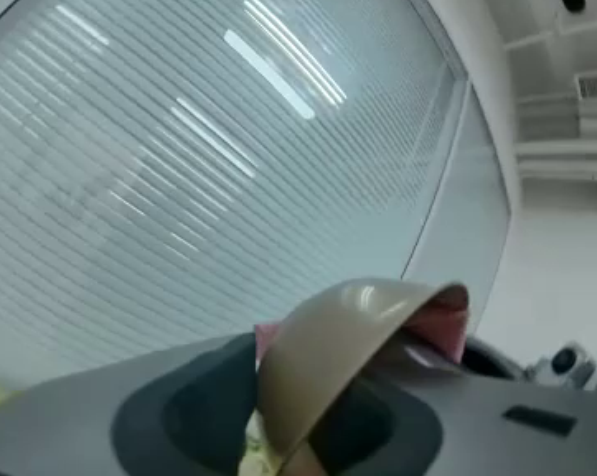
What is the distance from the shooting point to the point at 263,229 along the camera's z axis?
466mm

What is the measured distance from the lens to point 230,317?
456 millimetres

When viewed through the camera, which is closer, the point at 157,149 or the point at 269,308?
the point at 157,149

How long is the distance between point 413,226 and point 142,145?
0.75 m

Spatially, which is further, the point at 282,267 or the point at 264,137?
the point at 282,267

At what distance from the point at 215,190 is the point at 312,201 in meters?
0.21

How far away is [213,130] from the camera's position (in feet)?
1.25

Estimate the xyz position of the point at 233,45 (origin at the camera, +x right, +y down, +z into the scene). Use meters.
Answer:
(-0.112, -0.351, 0.366)

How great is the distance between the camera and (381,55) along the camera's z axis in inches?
23.33

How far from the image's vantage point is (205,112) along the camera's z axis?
36.6 centimetres

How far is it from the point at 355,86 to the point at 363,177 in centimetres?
22.7

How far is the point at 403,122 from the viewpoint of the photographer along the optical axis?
0.67 m

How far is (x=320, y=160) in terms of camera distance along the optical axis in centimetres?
51.9

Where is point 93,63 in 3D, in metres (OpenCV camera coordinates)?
(-0.305, -0.262, 0.247)

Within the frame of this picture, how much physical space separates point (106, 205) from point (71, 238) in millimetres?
75

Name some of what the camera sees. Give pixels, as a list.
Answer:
- bowl [343,340]

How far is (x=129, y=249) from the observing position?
0.34 metres

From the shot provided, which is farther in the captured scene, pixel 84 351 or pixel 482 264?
pixel 482 264
